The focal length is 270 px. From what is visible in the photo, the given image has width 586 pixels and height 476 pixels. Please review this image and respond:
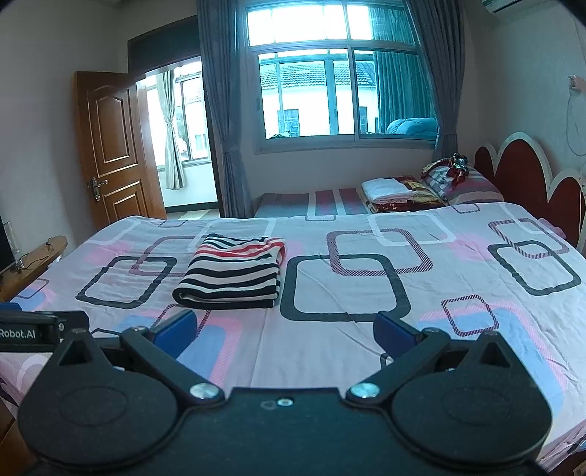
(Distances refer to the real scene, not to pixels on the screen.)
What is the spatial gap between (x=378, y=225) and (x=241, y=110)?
1.80 m

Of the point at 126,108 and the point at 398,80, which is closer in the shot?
the point at 126,108

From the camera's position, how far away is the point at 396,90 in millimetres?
3010

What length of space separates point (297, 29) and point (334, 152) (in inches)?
48.61

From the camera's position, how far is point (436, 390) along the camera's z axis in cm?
5.2

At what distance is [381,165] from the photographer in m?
2.19

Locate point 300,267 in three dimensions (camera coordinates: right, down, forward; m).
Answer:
(0.024, 0.040, 0.620)

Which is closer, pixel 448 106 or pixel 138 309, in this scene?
pixel 138 309

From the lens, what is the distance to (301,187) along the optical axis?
2.32m

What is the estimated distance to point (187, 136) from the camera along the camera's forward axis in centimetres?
376.7

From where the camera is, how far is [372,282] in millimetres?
539

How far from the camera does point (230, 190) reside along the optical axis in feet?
7.35

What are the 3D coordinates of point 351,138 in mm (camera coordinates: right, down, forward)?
(522, -948, 2148)

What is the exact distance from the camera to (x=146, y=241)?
2.730 feet

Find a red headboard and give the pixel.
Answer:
[520,172]

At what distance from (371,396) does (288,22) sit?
2.72 meters

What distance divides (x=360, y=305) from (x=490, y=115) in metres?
2.38

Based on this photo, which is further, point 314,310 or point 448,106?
point 448,106
